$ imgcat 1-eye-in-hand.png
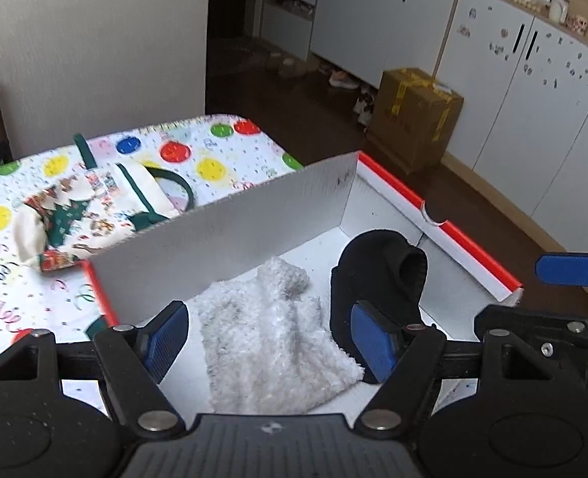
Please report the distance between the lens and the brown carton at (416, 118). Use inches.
66.2 in.
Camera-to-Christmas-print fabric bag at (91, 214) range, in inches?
14.9 in.
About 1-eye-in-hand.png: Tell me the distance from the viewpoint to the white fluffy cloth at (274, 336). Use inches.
11.9 in.
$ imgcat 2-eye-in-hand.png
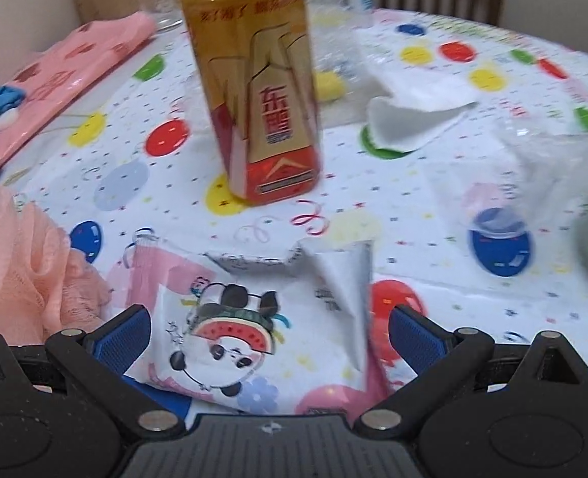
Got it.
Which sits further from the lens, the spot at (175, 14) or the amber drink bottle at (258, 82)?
The spot at (175, 14).
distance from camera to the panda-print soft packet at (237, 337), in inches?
6.7 in.
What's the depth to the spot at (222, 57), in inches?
6.7 in.
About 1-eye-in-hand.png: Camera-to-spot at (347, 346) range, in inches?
12.8 in.
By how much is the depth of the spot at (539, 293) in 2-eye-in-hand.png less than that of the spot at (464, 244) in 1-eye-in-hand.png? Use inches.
4.7 in.
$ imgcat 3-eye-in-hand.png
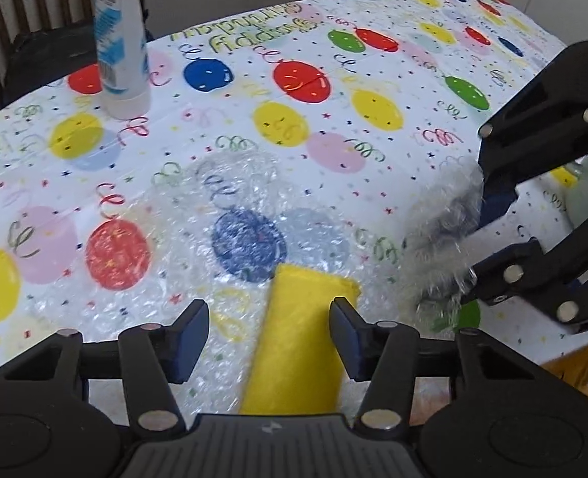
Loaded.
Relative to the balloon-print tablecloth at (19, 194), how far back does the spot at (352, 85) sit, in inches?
4.1 in.
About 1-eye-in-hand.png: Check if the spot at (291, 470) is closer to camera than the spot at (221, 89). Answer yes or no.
Yes.
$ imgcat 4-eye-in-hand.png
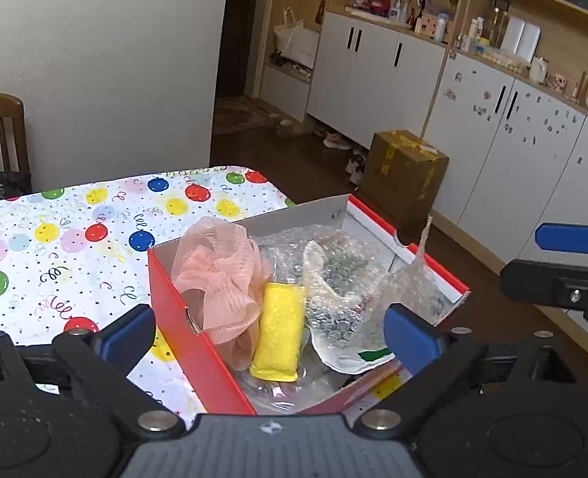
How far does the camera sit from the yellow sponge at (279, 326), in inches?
13.2 in.
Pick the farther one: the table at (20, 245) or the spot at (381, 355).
The table at (20, 245).
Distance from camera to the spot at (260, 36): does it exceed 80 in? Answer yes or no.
Yes.
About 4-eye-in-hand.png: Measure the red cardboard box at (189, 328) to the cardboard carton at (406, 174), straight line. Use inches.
68.4 in.
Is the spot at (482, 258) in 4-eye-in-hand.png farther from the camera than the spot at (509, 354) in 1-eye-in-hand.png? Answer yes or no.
Yes.
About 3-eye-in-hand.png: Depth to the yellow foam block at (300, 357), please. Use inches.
6.2 in.
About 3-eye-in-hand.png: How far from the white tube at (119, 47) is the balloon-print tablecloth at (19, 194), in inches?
4.3 in.
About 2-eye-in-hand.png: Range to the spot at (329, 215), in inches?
9.5 in.
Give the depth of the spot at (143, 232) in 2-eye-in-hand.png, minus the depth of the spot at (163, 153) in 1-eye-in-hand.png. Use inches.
-10.0 in.
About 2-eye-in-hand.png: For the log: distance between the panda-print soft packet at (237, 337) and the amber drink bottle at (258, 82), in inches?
4.9 in.
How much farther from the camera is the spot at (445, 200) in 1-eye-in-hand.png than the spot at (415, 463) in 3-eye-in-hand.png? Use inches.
67.2 in.
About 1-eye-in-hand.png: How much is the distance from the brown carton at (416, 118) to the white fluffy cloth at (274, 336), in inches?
64.5 in.
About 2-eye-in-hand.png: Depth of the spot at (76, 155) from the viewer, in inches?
12.3 in.
